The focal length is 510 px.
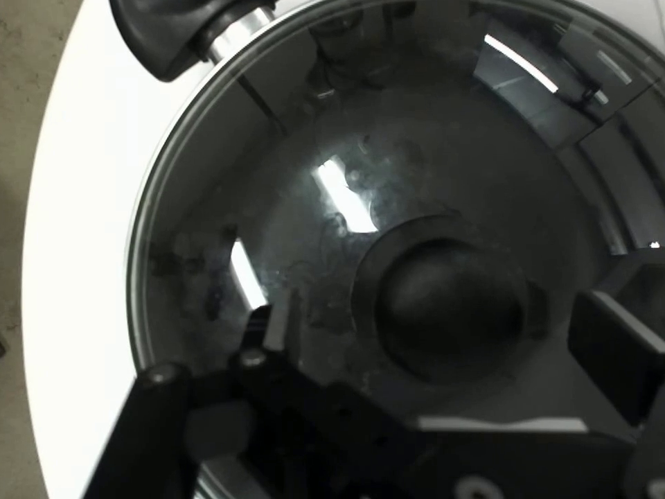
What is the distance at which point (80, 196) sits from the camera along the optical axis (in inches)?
13.39

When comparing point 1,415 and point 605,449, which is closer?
point 605,449

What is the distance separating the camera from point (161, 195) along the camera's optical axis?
22.0 centimetres

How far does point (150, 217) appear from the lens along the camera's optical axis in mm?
220

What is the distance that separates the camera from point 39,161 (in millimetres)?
343

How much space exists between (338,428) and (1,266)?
1318mm

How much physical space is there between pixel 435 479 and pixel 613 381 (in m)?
0.086

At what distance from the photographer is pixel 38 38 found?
113.7cm

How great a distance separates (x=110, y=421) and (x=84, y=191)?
0.506ft

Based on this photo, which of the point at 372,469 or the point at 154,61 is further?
the point at 154,61

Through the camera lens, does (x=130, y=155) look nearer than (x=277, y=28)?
No

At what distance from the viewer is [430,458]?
8.0 centimetres

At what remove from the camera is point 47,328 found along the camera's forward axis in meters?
0.346

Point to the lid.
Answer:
(393, 131)

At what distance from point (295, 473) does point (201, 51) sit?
190 millimetres

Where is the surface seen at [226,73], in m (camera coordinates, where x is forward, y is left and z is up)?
(0.216, 0.045, 0.075)

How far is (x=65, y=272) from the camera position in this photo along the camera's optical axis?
34.3 centimetres

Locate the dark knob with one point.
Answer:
(449, 297)

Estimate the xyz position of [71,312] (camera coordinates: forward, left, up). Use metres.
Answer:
(0.344, 0.175, -0.042)
